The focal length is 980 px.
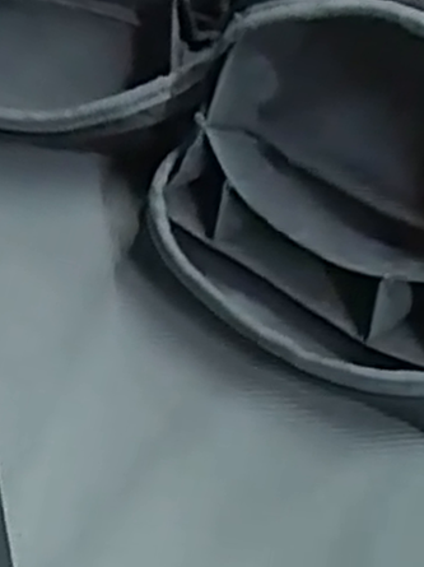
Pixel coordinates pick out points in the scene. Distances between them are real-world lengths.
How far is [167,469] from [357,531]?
78 mm

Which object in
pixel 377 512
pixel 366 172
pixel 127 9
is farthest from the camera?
pixel 127 9

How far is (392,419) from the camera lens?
1.344ft

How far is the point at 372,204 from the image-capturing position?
1.441ft

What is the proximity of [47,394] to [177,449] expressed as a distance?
0.217 feet

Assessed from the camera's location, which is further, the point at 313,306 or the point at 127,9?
the point at 127,9

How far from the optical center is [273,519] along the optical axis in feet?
1.23

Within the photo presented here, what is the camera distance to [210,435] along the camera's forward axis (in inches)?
15.80

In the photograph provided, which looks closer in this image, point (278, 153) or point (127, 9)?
point (278, 153)

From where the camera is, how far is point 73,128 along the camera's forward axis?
1.522 feet

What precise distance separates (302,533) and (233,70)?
0.644ft

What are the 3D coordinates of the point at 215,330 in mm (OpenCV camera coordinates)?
(2, 21, 438)

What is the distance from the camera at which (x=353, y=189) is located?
442 millimetres

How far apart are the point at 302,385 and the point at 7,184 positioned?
7.58 inches

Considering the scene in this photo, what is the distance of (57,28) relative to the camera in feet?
1.76

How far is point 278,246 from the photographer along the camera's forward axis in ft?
1.39

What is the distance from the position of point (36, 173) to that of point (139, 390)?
0.482 ft

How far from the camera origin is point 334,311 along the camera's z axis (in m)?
0.41

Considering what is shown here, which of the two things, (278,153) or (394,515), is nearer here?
(394,515)

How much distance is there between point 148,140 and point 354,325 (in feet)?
0.46

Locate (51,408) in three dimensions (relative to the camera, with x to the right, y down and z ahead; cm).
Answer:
(-6.9, 5.4, 41.7)

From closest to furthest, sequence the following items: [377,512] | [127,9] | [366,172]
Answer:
[377,512] < [366,172] < [127,9]

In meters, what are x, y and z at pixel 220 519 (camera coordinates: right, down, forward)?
(0.003, 0.091, 0.373)
